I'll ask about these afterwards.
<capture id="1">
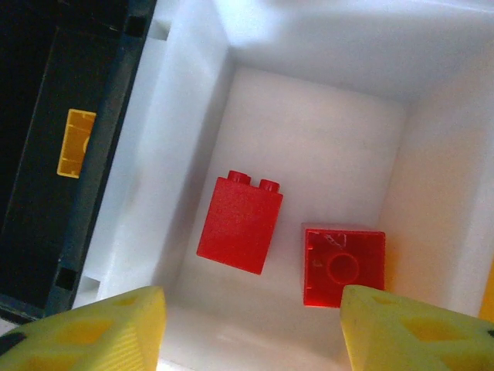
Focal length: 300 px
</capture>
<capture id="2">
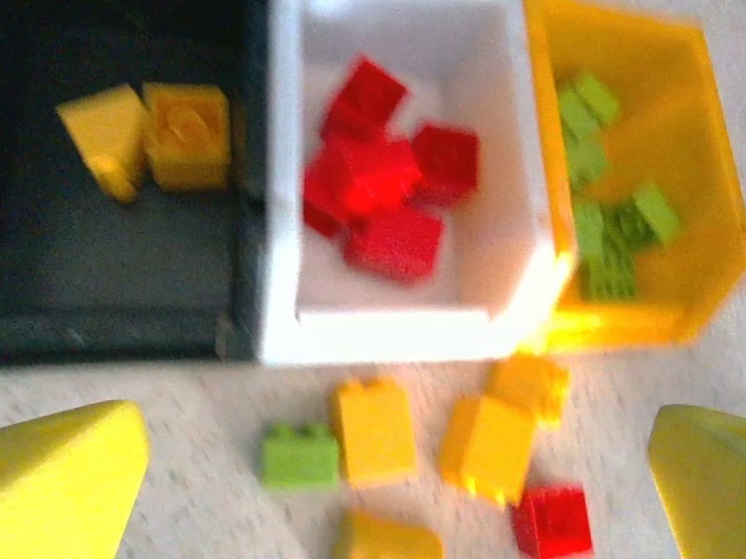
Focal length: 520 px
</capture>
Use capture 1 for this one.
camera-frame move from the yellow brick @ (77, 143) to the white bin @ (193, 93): 5.8 centimetres right, 1.8 centimetres up and 1.6 centimetres back
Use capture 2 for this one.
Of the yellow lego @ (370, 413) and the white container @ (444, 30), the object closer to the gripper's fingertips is the yellow lego.
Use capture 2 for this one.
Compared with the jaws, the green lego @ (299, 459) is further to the left in the image.
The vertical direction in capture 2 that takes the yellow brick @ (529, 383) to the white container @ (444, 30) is up.
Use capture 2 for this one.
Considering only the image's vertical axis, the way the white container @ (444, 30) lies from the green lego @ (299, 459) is up.
